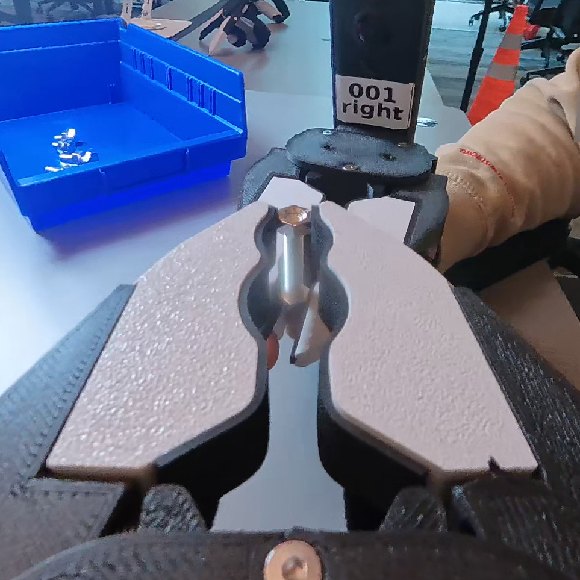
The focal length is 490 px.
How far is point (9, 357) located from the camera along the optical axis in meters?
0.296

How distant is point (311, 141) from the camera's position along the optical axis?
9.44 inches

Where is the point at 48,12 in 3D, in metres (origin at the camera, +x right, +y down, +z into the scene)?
(-2.167, -2.513, 4.150)

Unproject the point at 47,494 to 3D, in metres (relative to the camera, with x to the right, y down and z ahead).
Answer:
(-0.030, 0.025, 0.064)

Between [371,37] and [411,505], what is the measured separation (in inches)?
8.03

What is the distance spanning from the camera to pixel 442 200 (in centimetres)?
20.8

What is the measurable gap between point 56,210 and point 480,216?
32.4 centimetres

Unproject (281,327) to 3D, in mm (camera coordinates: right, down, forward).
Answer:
(-3, 12, 167)

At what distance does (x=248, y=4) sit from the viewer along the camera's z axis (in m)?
0.986

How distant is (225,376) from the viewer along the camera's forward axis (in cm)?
7.8

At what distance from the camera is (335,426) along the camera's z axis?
7.3 centimetres

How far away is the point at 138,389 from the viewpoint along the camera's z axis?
0.076 m

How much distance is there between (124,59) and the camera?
1.950 ft

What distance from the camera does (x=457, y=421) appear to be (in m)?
0.072
